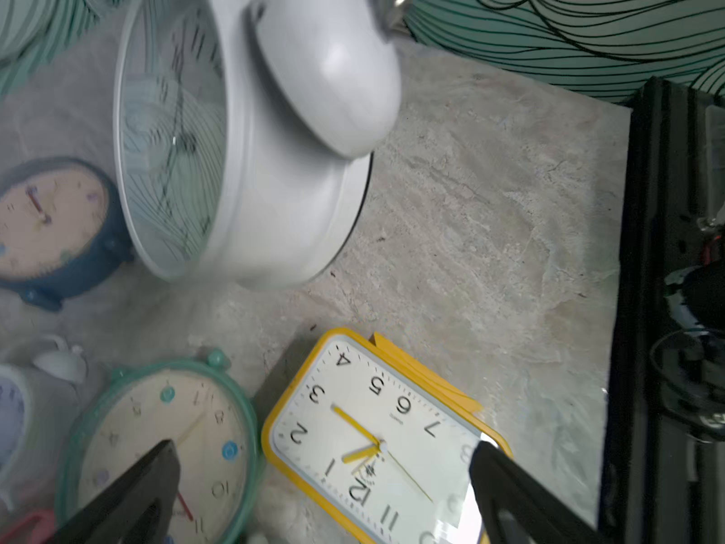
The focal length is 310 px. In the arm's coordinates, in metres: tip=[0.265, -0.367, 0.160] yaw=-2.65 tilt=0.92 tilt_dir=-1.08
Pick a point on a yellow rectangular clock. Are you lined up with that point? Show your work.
Yellow rectangular clock: at (379, 438)
Where the gripper would land if it went straight down: (325, 441)
Gap right in the picture ≈ 0.036 m
Gap up in the picture ≈ 0.002 m
Picture right, in the arm's axes = (cos(yaw), sin(yaw)) = (cos(-2.65), sin(-2.65)) = (-0.882, -0.472)
Picture up, in the arm's axes = (-sin(yaw), cos(yaw)) = (0.472, -0.882)
Move = gap right * picture right + gap up * picture up = 0.036 * (-0.882, -0.472) + 0.002 * (0.472, -0.882) = (-0.031, -0.019) m
Goal = tip + move = (0.265, -0.367) + (-0.031, -0.019) = (0.234, -0.386) m
Length of the move = sqrt((-0.031)^2 + (-0.019)^2) = 0.036 m
Lined up (within 0.02 m)? 0.036 >= 0.02, so no
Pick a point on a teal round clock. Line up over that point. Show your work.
Teal round clock: at (198, 463)
Where the gripper would land if it went straight down: (325, 441)
Gap right in the picture ≈ -0.084 m
Gap up in the picture ≈ -0.012 m
Picture right, in the arm's axes = (cos(yaw), sin(yaw)) = (cos(-2.65), sin(-2.65)) = (-0.882, -0.472)
Picture up, in the arm's axes = (-sin(yaw), cos(yaw)) = (0.472, -0.882)
Move = gap right * picture right + gap up * picture up = -0.084 * (-0.882, -0.472) + (-0.012) * (0.472, -0.882) = (0.068, 0.050) m
Goal = tip + move = (0.265, -0.367) + (0.068, 0.050) = (0.333, -0.317) m
Length of the move = sqrt(0.068^2 + 0.050^2) = 0.084 m
Lined up to begin with (within 0.02 m)? 0.084 >= 0.02, so no
